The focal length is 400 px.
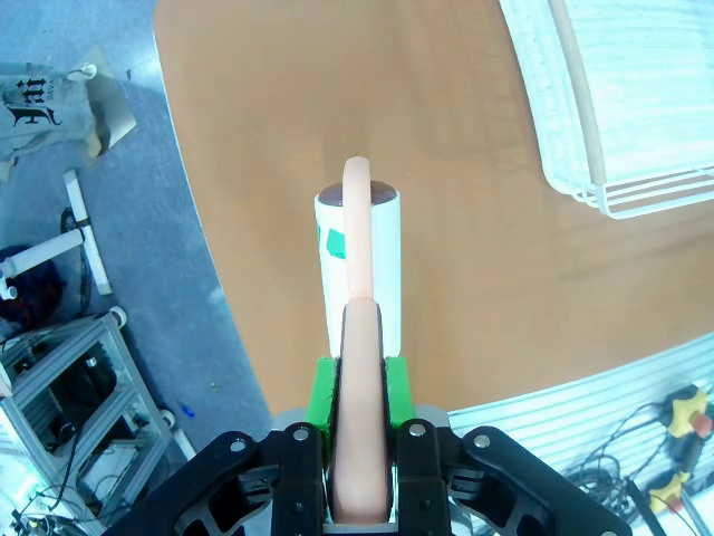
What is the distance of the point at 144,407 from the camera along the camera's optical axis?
54.69 inches

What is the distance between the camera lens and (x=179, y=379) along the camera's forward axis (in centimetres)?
149.0

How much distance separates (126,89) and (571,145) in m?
1.370

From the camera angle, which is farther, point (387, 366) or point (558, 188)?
point (558, 188)

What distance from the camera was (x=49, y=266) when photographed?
1.361m

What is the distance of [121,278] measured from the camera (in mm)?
1365

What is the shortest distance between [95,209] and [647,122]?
1.611m

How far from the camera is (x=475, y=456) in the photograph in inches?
3.72

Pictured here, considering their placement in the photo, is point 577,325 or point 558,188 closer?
point 558,188

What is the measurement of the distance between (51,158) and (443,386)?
1621mm

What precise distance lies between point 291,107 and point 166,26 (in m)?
0.181

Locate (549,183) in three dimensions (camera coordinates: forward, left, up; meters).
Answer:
(0.403, -0.213, 0.100)

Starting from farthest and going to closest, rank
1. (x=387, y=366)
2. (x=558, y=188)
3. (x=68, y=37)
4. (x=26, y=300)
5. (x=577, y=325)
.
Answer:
(x=26, y=300), (x=68, y=37), (x=577, y=325), (x=558, y=188), (x=387, y=366)

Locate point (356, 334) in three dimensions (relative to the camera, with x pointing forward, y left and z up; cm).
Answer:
(14.4, 0.0, -2.1)

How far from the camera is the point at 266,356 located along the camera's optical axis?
1.574ft

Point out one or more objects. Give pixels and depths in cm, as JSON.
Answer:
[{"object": "lint roller", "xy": [359, 251], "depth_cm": 15.7}, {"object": "table", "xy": [480, 247], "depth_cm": 43.2}]

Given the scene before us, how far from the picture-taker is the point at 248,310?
465mm

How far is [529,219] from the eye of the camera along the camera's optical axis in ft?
1.372
